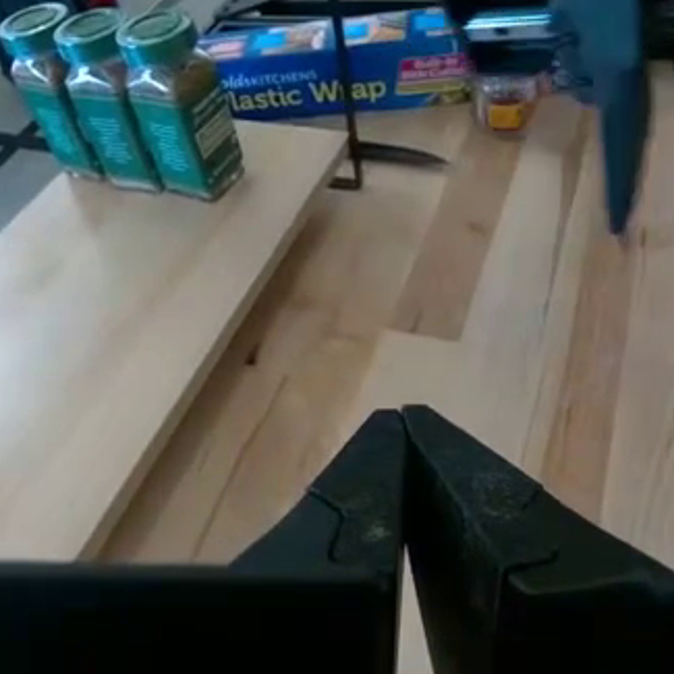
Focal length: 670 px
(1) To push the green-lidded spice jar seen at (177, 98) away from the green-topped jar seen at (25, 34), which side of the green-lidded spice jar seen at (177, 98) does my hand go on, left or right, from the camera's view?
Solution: left
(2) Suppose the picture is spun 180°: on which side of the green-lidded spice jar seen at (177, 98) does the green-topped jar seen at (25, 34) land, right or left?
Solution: right
